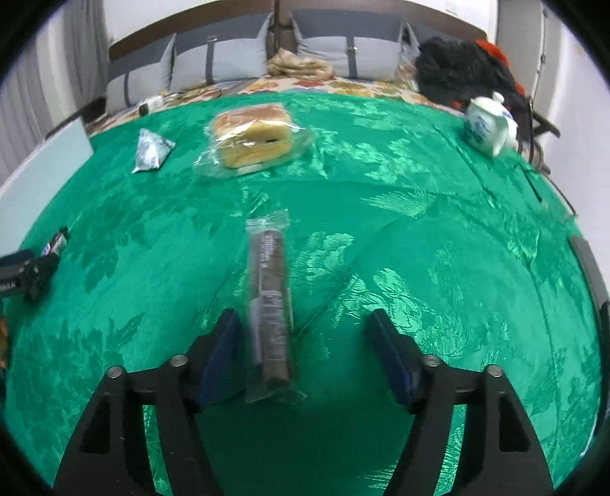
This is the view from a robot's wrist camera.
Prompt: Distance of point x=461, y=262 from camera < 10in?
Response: yes

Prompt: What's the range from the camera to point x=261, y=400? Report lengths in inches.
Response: 3.7in

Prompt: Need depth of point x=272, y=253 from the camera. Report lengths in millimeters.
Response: 134mm

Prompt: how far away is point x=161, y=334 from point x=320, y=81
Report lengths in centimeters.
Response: 106.8cm

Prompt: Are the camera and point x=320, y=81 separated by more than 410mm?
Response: yes

